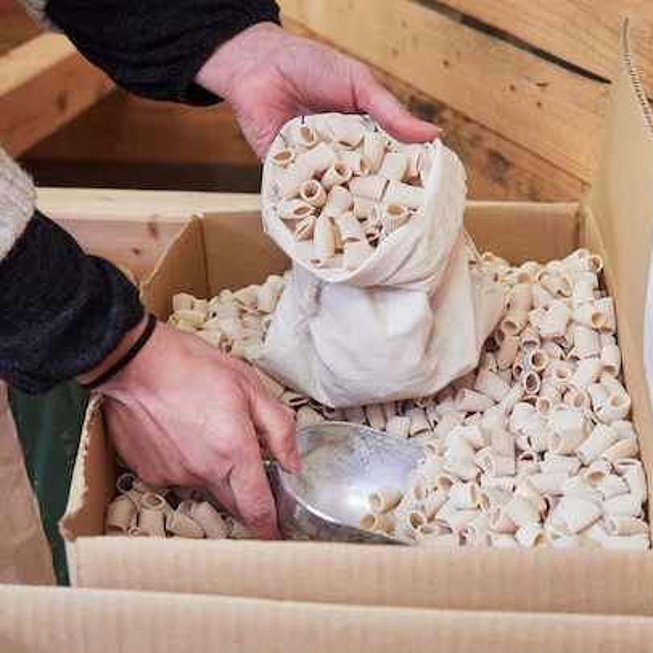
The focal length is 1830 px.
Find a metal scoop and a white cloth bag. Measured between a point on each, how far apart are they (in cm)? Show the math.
Metal scoop: at (340, 481), depth ≈ 124.3 cm
White cloth bag: at (383, 301), depth ≈ 123.9 cm
Difference in the image plane ≈ 12.6 cm
Depth difference = 124.3 - 123.9 = 0.4 cm
Distance = √(difference in the image plane² + depth difference²) = √(12.6² + 0.4²) = 12.6 cm
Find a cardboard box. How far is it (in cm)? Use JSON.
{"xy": [454, 570], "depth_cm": 102.7}
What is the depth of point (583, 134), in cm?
158.1
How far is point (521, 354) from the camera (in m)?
1.32
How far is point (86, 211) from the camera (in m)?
1.54
